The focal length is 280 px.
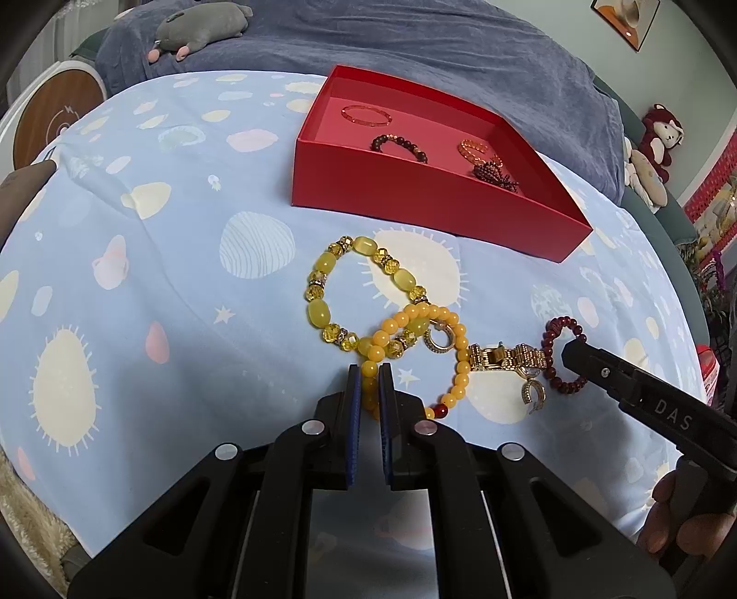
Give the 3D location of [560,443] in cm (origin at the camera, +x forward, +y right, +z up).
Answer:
(12.9, 11.8, -8.9)

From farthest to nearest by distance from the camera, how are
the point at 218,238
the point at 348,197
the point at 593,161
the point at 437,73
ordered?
the point at 593,161, the point at 437,73, the point at 348,197, the point at 218,238

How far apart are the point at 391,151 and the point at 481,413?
23.3cm

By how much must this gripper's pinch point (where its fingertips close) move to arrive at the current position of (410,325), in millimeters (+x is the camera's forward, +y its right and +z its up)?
(15, 22, 21)

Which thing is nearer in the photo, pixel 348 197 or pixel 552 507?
pixel 552 507

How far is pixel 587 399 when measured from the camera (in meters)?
0.150

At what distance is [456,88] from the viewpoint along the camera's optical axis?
0.703 meters

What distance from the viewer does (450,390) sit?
133 mm

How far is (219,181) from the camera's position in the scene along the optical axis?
0.556 feet

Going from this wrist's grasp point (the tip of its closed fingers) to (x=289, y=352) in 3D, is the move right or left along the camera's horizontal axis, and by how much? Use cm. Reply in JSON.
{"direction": "left", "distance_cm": 3.6}

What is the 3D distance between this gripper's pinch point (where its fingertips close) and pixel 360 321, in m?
0.027

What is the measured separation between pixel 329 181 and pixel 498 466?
16.1 centimetres

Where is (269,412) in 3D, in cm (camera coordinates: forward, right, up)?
(10.7, -4.2, -4.7)

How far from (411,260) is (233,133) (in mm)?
204

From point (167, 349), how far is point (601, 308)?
34.0cm

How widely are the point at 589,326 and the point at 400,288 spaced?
0.178 m

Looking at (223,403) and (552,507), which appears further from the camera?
(223,403)

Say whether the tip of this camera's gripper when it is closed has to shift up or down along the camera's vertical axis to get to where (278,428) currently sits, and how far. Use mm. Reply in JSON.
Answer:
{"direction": "down", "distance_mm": 19}

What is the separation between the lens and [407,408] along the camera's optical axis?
9.0cm

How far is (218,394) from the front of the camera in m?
0.105

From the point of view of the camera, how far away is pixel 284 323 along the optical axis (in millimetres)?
131

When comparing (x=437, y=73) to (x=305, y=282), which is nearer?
(x=305, y=282)

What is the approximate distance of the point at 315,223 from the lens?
0.170 m

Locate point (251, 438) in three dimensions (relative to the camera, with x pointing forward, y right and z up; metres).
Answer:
(0.099, -0.048, -0.057)

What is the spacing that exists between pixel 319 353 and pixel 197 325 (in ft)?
0.201

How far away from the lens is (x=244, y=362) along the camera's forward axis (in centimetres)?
11.5

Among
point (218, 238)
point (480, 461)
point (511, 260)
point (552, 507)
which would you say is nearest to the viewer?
point (552, 507)
